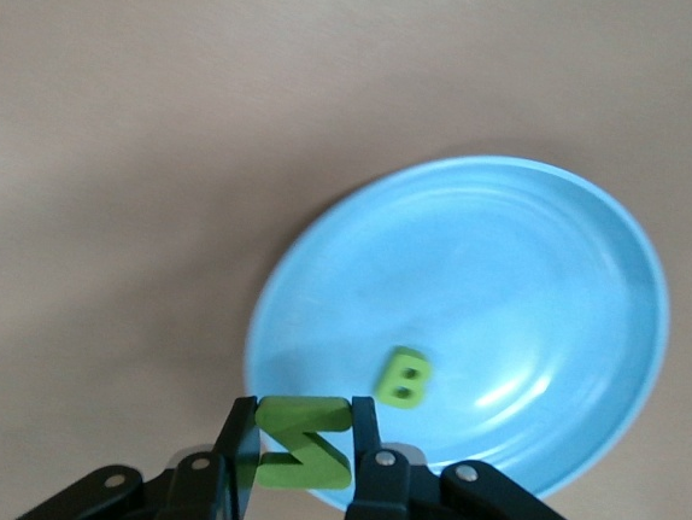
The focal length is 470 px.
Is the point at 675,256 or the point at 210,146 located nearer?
the point at 210,146

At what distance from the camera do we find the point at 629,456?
0.286 m

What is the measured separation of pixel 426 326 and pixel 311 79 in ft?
0.422

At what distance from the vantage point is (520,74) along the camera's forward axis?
7.89 inches

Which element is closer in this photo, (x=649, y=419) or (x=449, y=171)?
(x=449, y=171)

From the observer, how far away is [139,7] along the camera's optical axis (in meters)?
0.174

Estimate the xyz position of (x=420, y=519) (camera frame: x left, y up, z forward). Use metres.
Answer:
(-0.017, -0.059, 0.106)

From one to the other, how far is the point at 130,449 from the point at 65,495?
158 mm

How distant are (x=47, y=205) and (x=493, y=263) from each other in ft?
0.668

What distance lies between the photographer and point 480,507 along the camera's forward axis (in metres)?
0.098

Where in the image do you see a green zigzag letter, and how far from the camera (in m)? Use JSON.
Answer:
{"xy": [303, 443], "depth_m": 0.151}

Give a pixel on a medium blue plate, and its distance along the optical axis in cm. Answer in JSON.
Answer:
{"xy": [526, 275], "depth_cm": 23.0}

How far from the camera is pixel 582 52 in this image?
200 mm

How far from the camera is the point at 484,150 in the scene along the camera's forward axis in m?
0.210

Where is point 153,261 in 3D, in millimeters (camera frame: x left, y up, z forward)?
(88, -1, 210)

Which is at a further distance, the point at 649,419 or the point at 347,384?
the point at 649,419

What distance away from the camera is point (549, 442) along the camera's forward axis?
260mm

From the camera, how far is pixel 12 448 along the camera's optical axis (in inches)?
9.27

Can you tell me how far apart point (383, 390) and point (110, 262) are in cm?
14.5
